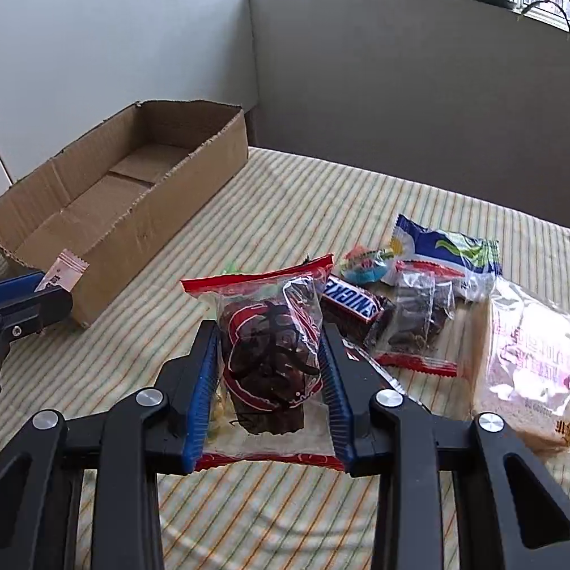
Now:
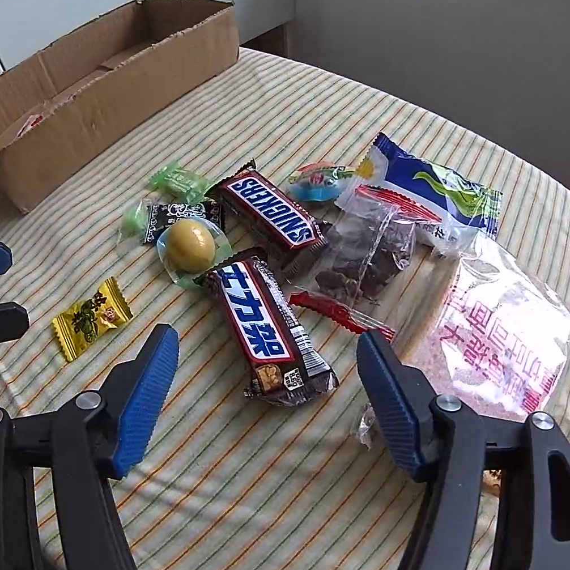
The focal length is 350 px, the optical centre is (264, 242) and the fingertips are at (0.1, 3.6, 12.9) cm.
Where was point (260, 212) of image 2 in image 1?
[334, 299]
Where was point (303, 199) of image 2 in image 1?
[360, 282]
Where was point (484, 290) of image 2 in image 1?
[512, 317]
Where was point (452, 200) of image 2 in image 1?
[466, 257]
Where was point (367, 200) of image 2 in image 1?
[412, 274]
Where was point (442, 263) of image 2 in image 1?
[473, 307]
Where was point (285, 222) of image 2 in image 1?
[356, 303]
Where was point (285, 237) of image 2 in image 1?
[360, 315]
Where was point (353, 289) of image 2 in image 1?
[422, 342]
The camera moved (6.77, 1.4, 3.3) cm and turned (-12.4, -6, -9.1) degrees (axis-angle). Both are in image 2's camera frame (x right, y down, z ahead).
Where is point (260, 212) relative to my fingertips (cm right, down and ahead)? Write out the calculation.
Match in image 1: (334, 299)
Lens distortion: small
With the camera's turn undone = (334, 299) rotated by (12.4, 6, 9.1) degrees = (368, 237)
Disparity in x = 368 − 260 = 108 px
Pixels from centre = 368 − 264 = 104 px
Depth = (focal length × move right − pixels from centre × move ahead) / disparity = (350 × 6.77 − 104 × 3.3) / 108 = (2369.5 − 343.2) / 108 = 2026.3 / 108 = 18.8 cm
Right of the camera = (x − centre x) × depth / focal length = (260 − 264) × 18.8 / 350 = -0.2 cm
Down from the camera = (y − centre y) × depth / focal length = (212 − 242) × 18.8 / 350 = -1.6 cm
Offset = (right, down, depth) − fingertips = (-0.2, -1.6, 18.8) − (0.1, 3.6, 12.9) = (-0.3, -5.2, 5.9) cm
Would closing now pinch that exact spot? no
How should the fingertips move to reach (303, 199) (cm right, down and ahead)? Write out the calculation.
Match in image 1: (360, 282)
Lens distortion: small
With the camera's turn undone = (360, 282) rotated by (12.4, 6, 9.1) degrees = (398, 224)
Disparity in x = 398 − 303 = 95 px
Pixels from centre = 398 − 264 = 134 px
Depth = (focal length × move right − pixels from centre × move ahead) / disparity = (350 × 6.77 − 134 × 3.3) / 95 = (2369.5 − 442.2) / 95 = 1927.3 / 95 = 20.3 cm
Right of the camera = (x − centre x) × depth / focal length = (303 − 264) × 20.3 / 350 = 2.3 cm
Down from the camera = (y − centre y) × depth / focal length = (199 − 242) × 20.3 / 350 = -2.5 cm
Offset = (right, down, depth) − fingertips = (2.3, -2.5, 20.3) − (0.1, 3.6, 12.9) = (2.2, -6.1, 7.4) cm
Would closing now pinch that exact spot? no
